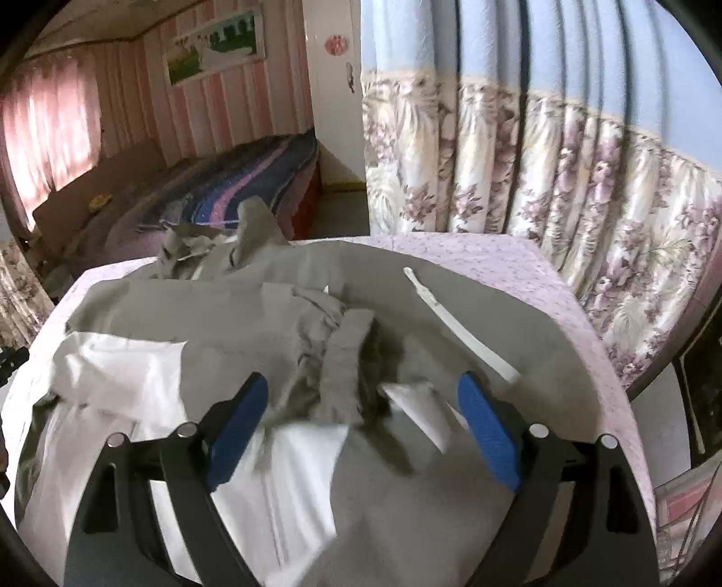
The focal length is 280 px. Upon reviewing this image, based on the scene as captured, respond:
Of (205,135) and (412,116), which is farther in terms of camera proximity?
(205,135)

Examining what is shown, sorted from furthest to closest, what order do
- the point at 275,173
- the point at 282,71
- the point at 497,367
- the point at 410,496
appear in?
the point at 282,71, the point at 275,173, the point at 497,367, the point at 410,496

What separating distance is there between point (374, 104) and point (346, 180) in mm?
2195

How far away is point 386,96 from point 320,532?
48.8cm

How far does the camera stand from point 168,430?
0.558 ft

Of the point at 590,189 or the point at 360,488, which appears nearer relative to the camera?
the point at 360,488

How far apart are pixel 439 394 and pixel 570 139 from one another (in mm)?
401

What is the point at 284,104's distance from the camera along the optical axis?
2357mm

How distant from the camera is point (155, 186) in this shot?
5.742 feet

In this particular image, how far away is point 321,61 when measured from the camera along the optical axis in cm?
166.6

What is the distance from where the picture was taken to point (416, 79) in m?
0.253

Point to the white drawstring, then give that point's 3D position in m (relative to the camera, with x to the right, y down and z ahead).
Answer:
(456, 325), at (0.079, 0.024, 0.223)

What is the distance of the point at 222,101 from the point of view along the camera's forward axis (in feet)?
7.350

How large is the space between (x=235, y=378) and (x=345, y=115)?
241.6 centimetres

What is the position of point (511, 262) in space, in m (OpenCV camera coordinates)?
(0.203, -0.046, 0.338)

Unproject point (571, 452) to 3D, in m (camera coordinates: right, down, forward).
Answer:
(0.064, 0.047, 0.056)

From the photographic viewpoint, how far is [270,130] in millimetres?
2553

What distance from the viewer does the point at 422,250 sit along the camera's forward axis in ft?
1.198
